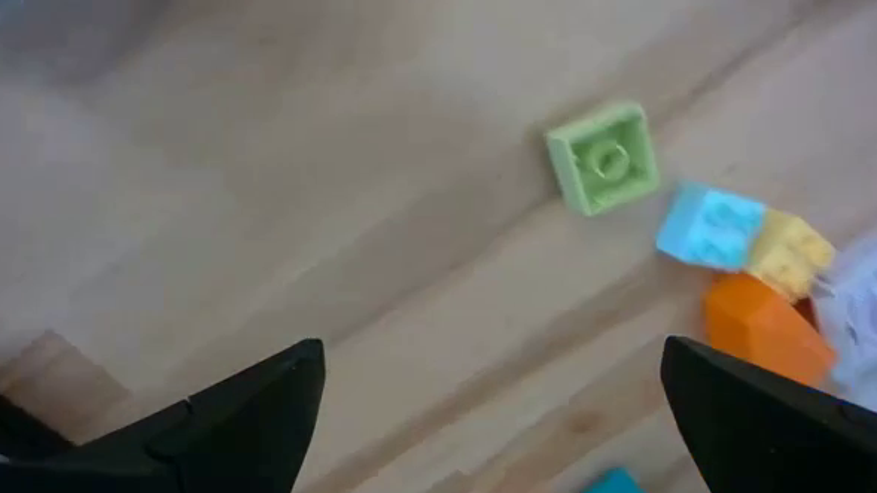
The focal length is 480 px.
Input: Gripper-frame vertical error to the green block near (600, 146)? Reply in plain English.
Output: Move the gripper 0.038 m up.
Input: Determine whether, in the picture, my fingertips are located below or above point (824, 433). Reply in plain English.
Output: In the picture, the fingertips are above point (824, 433).
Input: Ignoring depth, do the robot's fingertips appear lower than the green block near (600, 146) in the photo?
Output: Yes.
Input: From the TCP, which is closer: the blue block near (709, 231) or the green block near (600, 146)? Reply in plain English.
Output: closer: the green block
